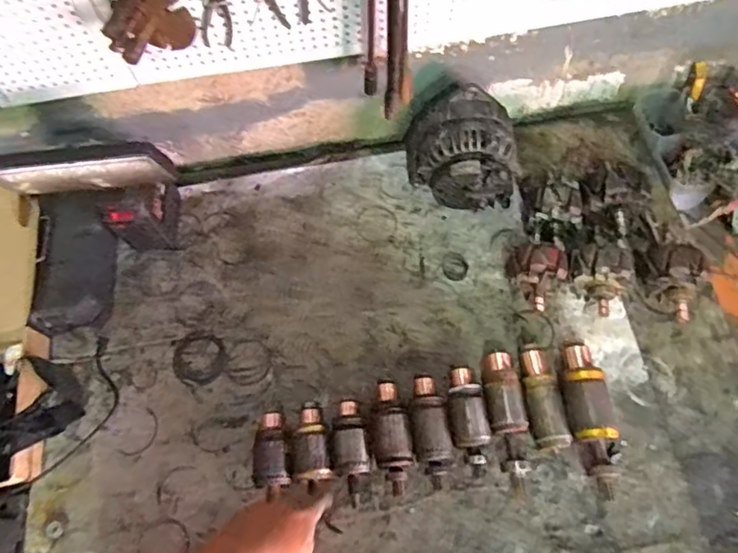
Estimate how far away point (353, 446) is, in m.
0.78
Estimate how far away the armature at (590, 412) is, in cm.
79.5
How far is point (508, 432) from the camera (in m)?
0.78
